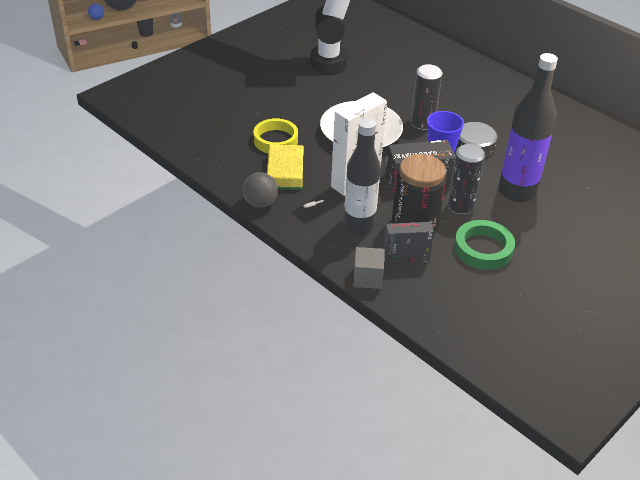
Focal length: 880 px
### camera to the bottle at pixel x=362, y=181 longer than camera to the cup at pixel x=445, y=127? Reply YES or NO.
NO

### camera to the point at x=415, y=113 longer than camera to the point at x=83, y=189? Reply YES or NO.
NO

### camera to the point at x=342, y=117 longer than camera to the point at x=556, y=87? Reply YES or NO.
NO

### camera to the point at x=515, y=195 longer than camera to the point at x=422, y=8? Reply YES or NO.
NO

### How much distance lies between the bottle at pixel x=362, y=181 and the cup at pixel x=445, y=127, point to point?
1.1 ft

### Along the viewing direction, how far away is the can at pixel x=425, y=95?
6.0 ft

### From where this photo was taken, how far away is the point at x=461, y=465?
6.7 ft

